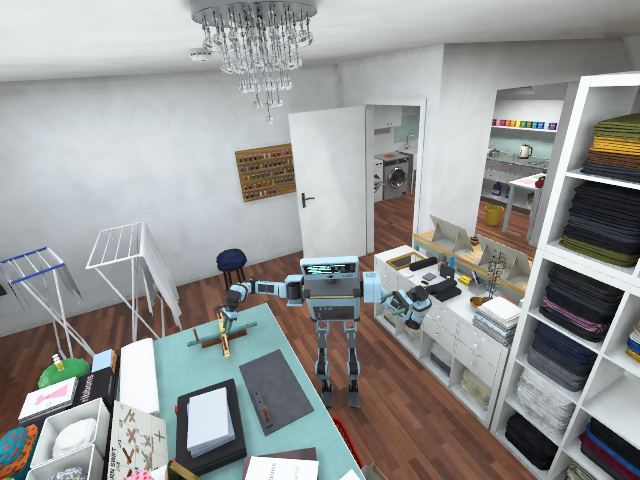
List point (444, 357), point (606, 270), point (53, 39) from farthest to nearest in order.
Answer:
point (444, 357) → point (606, 270) → point (53, 39)

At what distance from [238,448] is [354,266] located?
1010 millimetres

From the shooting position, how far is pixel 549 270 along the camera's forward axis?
159.7cm

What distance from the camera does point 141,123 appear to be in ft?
11.23

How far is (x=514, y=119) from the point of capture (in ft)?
19.19

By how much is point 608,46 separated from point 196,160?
4867 millimetres

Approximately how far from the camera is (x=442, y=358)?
2.64 m

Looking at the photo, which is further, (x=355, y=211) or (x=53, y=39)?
(x=355, y=211)

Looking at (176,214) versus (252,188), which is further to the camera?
(252,188)

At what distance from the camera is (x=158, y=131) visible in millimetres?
3518

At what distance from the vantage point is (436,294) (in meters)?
2.38

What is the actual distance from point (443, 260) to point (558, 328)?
1.11 m

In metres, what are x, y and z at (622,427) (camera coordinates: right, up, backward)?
(1.421, -0.881, -1.488)

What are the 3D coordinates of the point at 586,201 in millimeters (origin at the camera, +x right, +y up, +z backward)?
(1154, 167, -1372)

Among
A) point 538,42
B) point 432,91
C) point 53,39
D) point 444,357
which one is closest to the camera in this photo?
point 53,39

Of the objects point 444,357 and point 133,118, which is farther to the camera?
point 133,118

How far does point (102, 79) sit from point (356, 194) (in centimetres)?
300.4

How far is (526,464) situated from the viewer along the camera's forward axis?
6.607 ft

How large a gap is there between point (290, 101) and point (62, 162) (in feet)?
8.47

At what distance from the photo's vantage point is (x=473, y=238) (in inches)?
116.70

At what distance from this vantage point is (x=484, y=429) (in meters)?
2.26

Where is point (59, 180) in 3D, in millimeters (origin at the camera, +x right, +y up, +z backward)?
(-2708, 619, -3294)

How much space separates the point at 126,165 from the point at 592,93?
3.94 m
